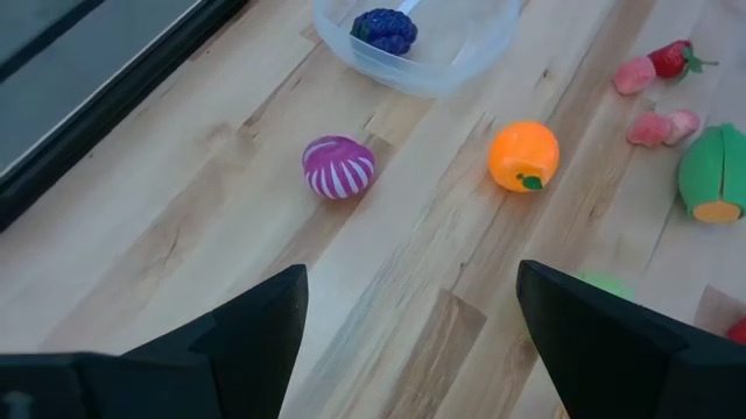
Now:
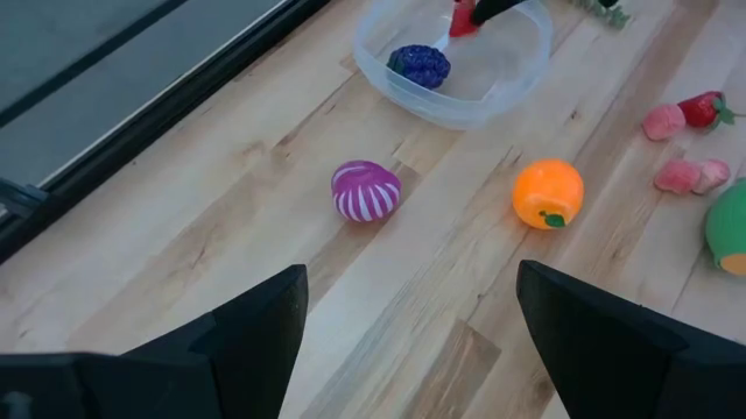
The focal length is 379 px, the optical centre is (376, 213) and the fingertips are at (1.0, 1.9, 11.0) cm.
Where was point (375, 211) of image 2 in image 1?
[351, 187]
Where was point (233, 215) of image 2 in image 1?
[202, 204]
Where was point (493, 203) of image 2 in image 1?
[469, 169]
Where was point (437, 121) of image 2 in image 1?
[407, 90]
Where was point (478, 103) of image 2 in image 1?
[448, 67]
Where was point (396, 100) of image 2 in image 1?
[363, 70]
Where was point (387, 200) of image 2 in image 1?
[362, 175]
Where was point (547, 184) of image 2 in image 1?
[522, 147]
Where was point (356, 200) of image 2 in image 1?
[330, 177]
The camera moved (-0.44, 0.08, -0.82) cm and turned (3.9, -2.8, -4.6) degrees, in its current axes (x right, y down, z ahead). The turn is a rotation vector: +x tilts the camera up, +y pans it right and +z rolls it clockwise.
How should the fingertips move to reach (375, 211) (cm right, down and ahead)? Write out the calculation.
In image 1: (351, 187)
Lens distortion: small
Without the rotation = (351, 187) rotated by (-3.9, 2.8, 4.6) degrees = (371, 212)
Shift in x = 371 - 375 = -4 px, too small to triangulate
Depth ≈ 28.9 cm
Right of the camera = (x - centre x) × depth / focal length = (375 - 376) × 28.9 / 379 = -0.1 cm
Down from the camera = (y - centre y) × depth / focal length = (211 - 213) × 28.9 / 379 = -0.2 cm
Offset = (right, down, depth) - fingertips = (-0.1, -0.2, 28.9) - (1.0, 1.9, 11.0) = (-1.1, -2.1, 17.9) cm
Between the fingers? no
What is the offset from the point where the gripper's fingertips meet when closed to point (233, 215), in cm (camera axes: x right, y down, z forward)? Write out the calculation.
In image 1: (202, 204)
Lens distortion: small
Without the rotation = (202, 204) rotated by (-3.9, 2.8, 4.6) degrees = (224, 217)
Shift in x = 224 - 233 = -9 px, too small to triangulate
Depth ≈ 32.7 cm
Right of the camera = (x - centre x) × depth / focal length = (233 - 376) × 32.7 / 379 = -12.3 cm
Down from the camera = (y - centre y) × depth / focal length = (215 - 213) × 32.7 / 379 = 0.2 cm
Offset = (right, down, depth) - fingertips = (-12.3, 0.2, 32.7) - (1.0, 1.9, 11.0) = (-13.3, -1.7, 21.7) cm
Between the fingers? no
